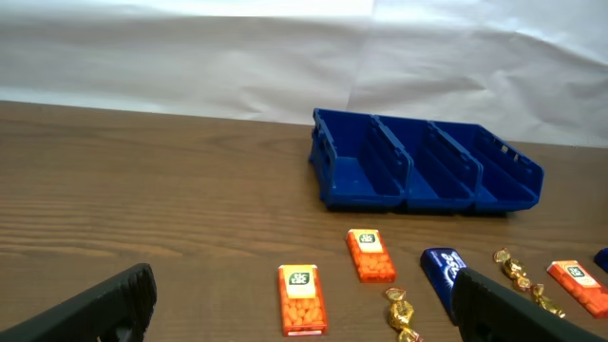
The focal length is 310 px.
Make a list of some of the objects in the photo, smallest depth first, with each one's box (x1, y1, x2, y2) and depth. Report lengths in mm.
- orange tic tac box: [278, 265, 328, 336], 275 mm
- gold wrapped candy: [386, 288, 423, 342], 281 mm
- blue candy package: [421, 248, 466, 325], 312 mm
- orange tic tac box: [547, 260, 608, 318], 323 mm
- orange tic tac box: [347, 229, 396, 283], 328 mm
- gold wrapped candy: [493, 248, 565, 318], 341 mm
- blue plastic bin: [310, 108, 543, 212], 511 mm

